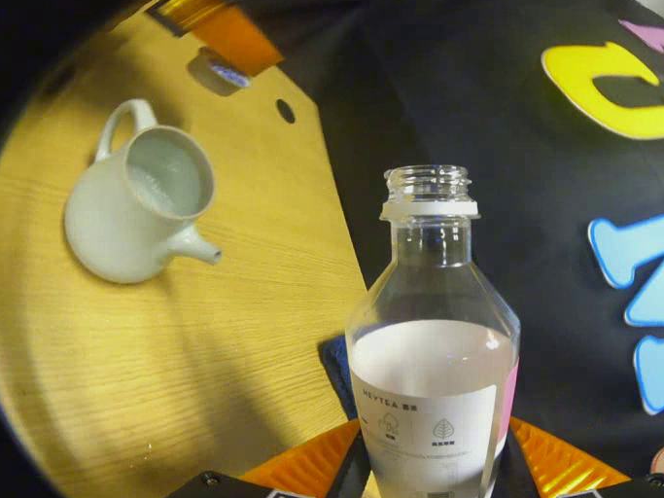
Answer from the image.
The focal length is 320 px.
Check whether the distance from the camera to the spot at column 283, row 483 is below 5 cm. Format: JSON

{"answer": false}

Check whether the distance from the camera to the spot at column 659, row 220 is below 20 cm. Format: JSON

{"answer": false}

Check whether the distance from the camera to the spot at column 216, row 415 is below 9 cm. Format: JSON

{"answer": false}

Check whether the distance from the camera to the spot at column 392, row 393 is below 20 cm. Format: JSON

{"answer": true}

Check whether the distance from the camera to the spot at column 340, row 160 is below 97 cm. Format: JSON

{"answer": true}

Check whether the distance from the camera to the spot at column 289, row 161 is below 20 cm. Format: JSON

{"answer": false}

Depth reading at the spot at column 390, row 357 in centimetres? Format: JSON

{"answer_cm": 8.5}

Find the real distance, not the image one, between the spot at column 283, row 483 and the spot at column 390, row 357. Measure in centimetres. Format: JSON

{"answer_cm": 6.7}

